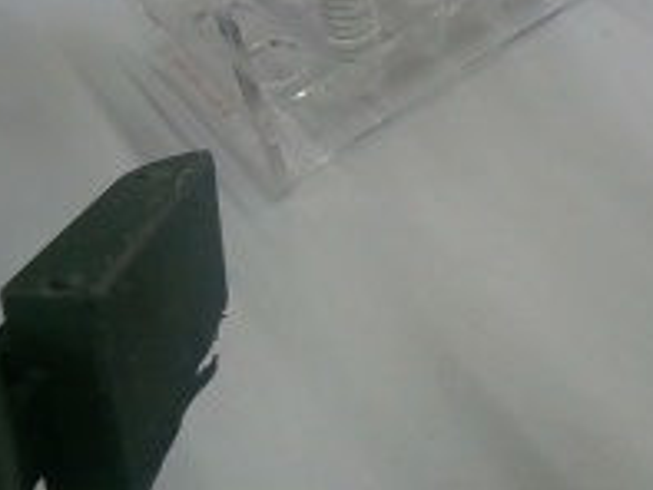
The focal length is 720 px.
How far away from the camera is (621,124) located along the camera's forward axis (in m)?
0.201

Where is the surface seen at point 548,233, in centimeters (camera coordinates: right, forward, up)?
(5.9, 18.5, 0.3)

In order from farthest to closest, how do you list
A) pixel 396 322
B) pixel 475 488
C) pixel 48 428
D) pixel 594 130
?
pixel 594 130, pixel 396 322, pixel 475 488, pixel 48 428

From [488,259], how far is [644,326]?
0.041 metres

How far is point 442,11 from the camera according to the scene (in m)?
0.198

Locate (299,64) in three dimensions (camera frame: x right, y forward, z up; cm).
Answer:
(-0.6, 18.1, 4.6)

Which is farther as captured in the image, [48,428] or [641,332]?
[641,332]

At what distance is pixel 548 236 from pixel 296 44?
81 millimetres

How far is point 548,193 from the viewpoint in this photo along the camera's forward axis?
0.629 feet

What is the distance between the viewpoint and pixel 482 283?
0.590ft

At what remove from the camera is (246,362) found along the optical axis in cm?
18.0

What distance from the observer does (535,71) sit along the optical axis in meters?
0.218

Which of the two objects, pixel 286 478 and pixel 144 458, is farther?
pixel 286 478

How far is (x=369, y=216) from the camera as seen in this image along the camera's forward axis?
0.197 meters

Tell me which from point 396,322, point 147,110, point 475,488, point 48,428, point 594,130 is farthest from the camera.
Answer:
point 147,110

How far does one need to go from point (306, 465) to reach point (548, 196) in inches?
3.67

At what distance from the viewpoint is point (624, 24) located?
0.733 feet

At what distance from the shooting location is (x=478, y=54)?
22.4 cm

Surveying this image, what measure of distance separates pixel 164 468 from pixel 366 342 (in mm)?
53

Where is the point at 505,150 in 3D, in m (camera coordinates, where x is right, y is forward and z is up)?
(0.052, 0.202, 0.027)

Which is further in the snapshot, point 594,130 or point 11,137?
point 11,137

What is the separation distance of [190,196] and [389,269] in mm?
99
